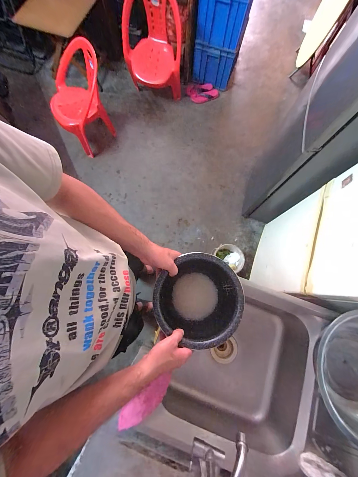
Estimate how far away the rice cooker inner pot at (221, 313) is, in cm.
54.0
